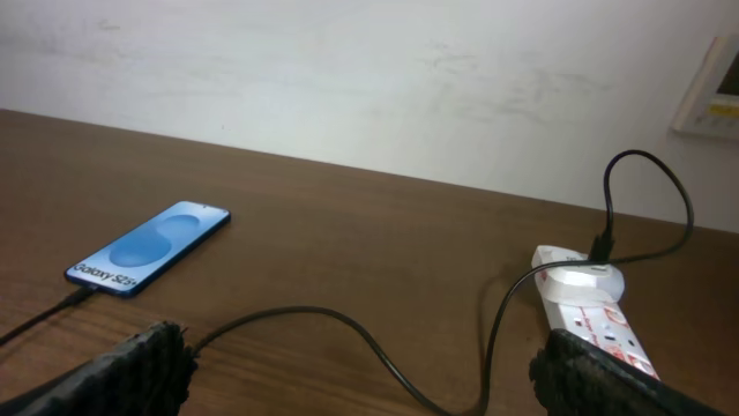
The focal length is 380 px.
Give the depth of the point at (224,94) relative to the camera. About 62.6 cm
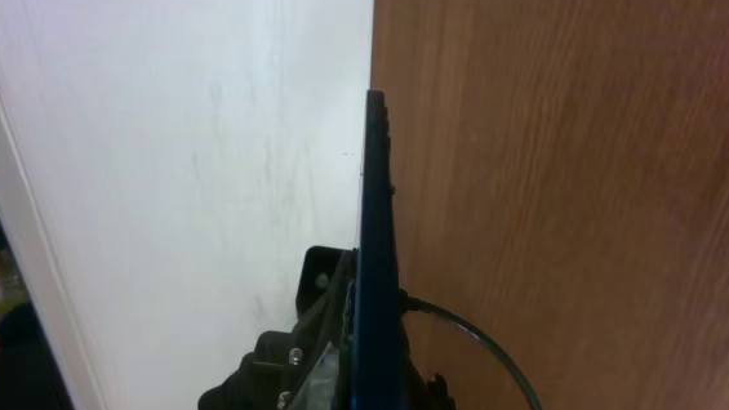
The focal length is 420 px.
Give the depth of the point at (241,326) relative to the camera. About 55.6 cm
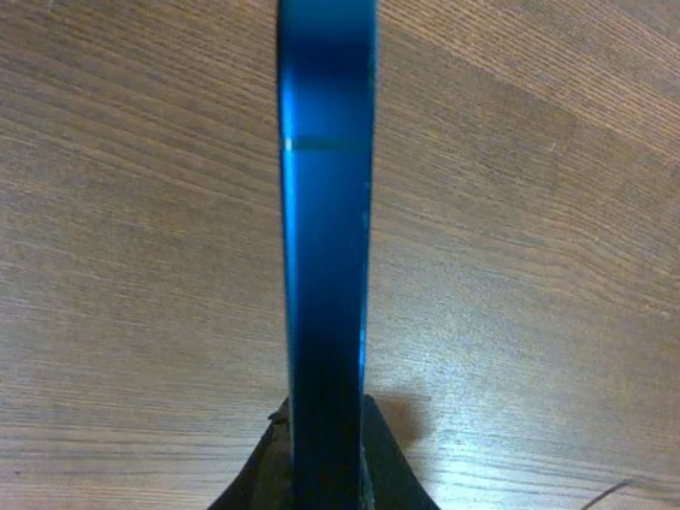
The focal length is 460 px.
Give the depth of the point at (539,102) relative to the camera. About 26.1 cm
